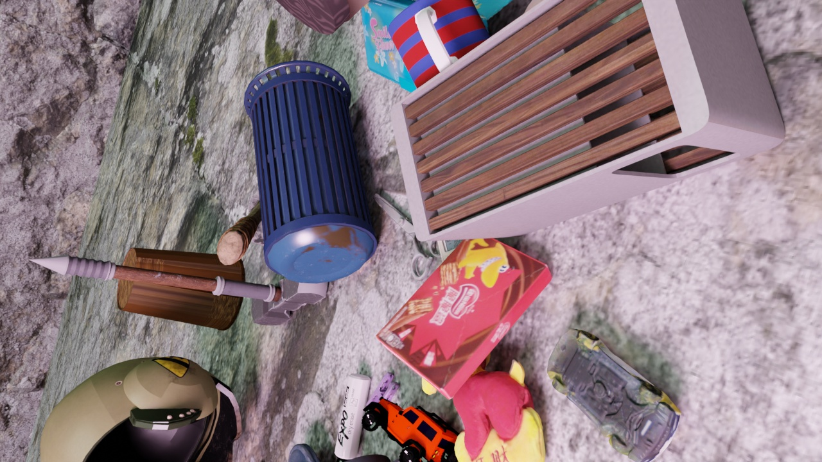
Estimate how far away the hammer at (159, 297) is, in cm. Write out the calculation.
Edges: (31, 260), (294, 310)
Real size across the view ≈ 32.4 cm
Size in the image = √((294 − 31)² + (310 − 260)²) = 268 px
Focal length ≈ 590 px
Depth = focal length × real size ÷ size in the image = 590 × 32.4 ÷ 268 = 71.3 cm
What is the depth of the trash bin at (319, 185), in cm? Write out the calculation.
Edges: (293, 60), (324, 282)
Real size across the view ≈ 27.4 cm
Size in the image = √((324 − 293)² + (282 − 60)²) = 224 px
Depth = focal length × real size ÷ size in the image = 590 × 27.4 ÷ 224 = 72.2 cm
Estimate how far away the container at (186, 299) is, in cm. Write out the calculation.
Edges: (118, 281), (241, 305)
Real size across the view ≈ 20.7 cm
Size in the image = √((241 − 118)² + (305 − 281)²) = 125 px
Depth = focal length × real size ÷ size in the image = 590 × 20.7 ÷ 125 = 97.7 cm
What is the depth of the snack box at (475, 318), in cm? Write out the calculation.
Edges: (519, 250), (416, 373)
Real size across the view ≈ 13.6 cm
Size in the image = √((519 − 416)² + (373 − 250)²) = 160 px
Depth = focal length × real size ÷ size in the image = 590 × 13.6 ÷ 160 = 50.1 cm
